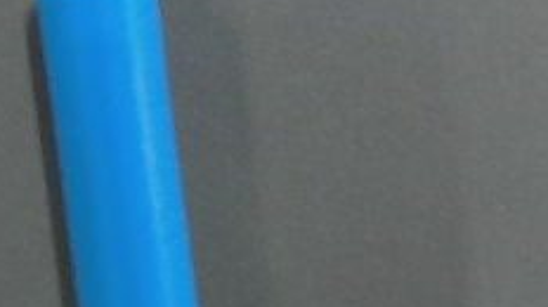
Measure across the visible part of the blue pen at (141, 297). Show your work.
True span ≈ 1.5 cm
Opposite edges: (79, 306), (194, 291)
Span in the image = √((194 − 79)² + (306 − 291)²) = 116 px
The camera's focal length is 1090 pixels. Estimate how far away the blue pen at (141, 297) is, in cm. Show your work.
Distance = focal length × true span / span in the image = 1090 × 1.5 / 116 = 14.1 cm
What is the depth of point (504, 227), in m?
0.151
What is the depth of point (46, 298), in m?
0.150
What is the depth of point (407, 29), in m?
0.152
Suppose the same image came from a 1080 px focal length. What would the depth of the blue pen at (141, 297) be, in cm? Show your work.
Distance = focal length × true span / span in the image = 1080 × 1.5 / 116 = 14.0 cm
